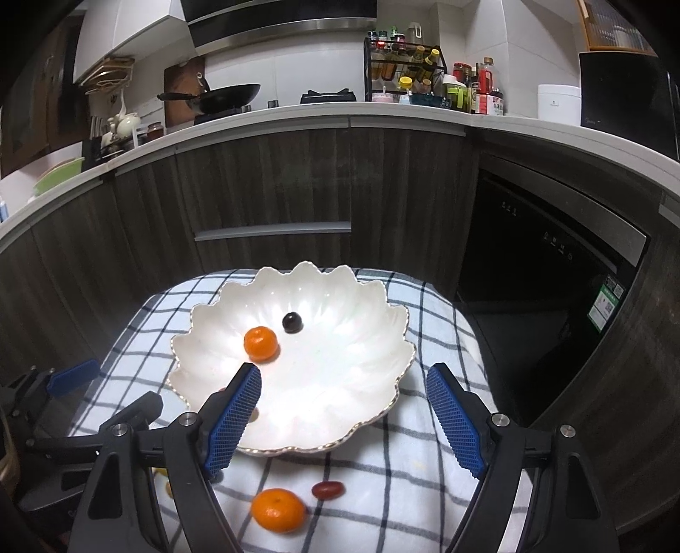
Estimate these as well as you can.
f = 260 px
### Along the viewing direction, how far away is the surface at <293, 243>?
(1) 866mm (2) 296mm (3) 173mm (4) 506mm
(1) 866mm

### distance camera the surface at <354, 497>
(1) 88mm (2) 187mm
(2) 187mm

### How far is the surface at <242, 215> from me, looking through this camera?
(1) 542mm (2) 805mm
(2) 805mm

